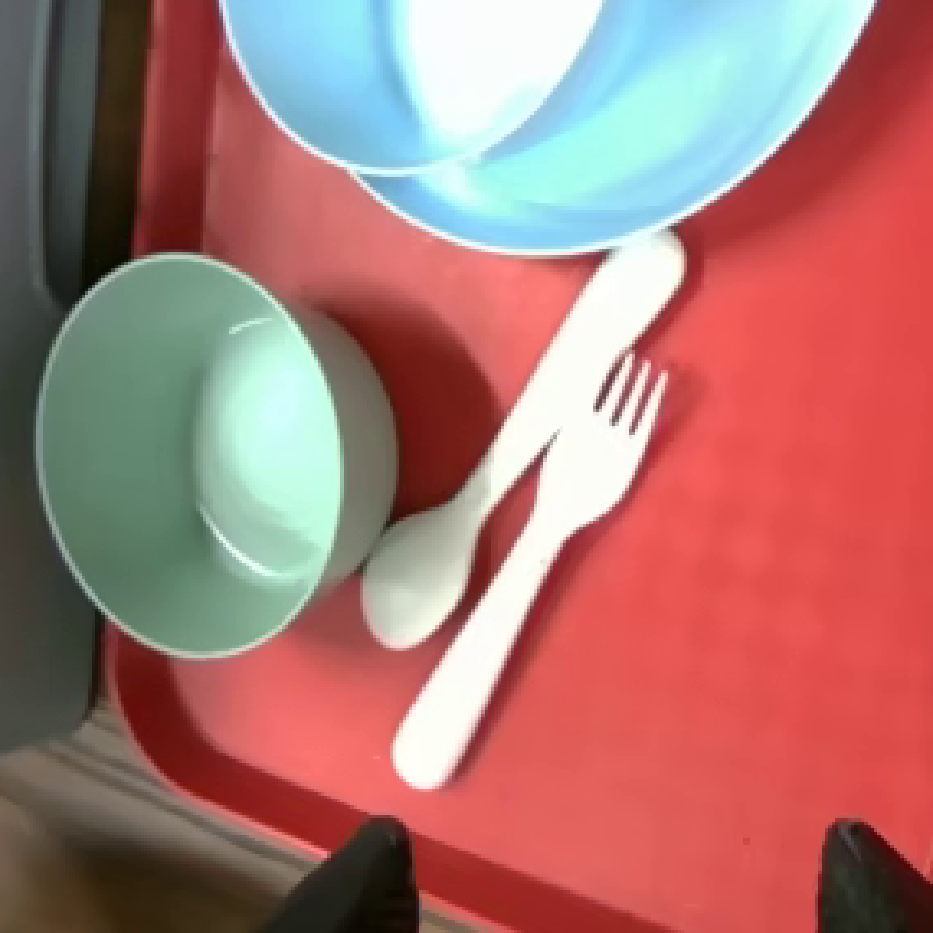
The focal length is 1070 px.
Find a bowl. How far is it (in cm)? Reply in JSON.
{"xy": [214, 414], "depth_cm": 35.9}
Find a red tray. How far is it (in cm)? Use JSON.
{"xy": [780, 662], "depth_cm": 29.2}
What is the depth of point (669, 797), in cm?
30.9
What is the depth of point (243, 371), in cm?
35.3
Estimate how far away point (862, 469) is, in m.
0.278
